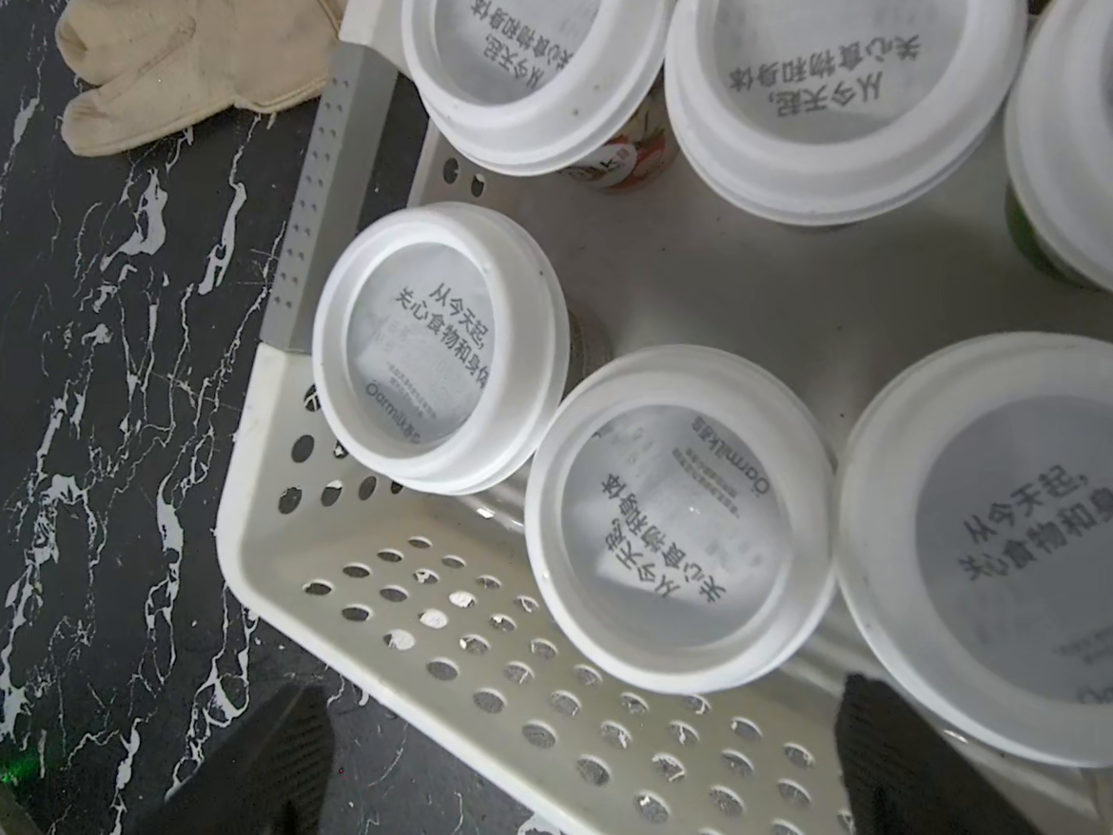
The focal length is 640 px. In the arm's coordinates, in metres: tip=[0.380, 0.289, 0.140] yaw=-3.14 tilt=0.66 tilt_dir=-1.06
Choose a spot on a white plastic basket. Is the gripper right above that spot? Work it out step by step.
White plastic basket: pixel (698, 787)
Where the gripper would land: (663, 625)
Gap right in the picture ~ 0.003 m
Gap up in the picture ~ -0.042 m
Picture right, in the arm's axes = (cos(yaw), sin(yaw)) = (cos(-3.14), sin(-3.14)) = (-1.000, -0.002)
Picture up, in the arm's axes = (-sin(yaw), cos(yaw)) = (0.002, -1.000)
Move = gap right * picture right + gap up * picture up = 0.003 * (-1.000, -0.002) + (-0.042) * (0.002, -1.000) = (-0.003, 0.042) m
Goal = tip + move = (0.380, 0.289) + (-0.003, 0.042) = (0.377, 0.331) m
Distance to move = sqrt((-0.003)**2 + 0.042**2) = 0.042 m
Lined up (within 0.02 m)? 0.042 >= 0.02, so no
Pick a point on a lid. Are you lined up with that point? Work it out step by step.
Lid: pixel (679, 498)
Where the gripper would land: (663, 625)
Gap right in the picture ~ 0.003 m
Gap up in the picture ~ 0.025 m
Picture right, in the arm's axes = (cos(yaw), sin(yaw)) = (cos(-3.14), sin(-3.14)) = (-1.000, -0.002)
Picture up, in the arm's axes = (-sin(yaw), cos(yaw)) = (0.002, -1.000)
Move = gap right * picture right + gap up * picture up = 0.003 * (-1.000, -0.002) + 0.025 * (0.002, -1.000) = (-0.003, -0.025) m
Goal = tip + move = (0.380, 0.289) + (-0.003, -0.025) = (0.377, 0.264) m
Distance to move = sqrt((-0.003)**2 + (-0.025)**2) = 0.025 m
Lined up (within 0.02 m)? 0.025 >= 0.02, so no
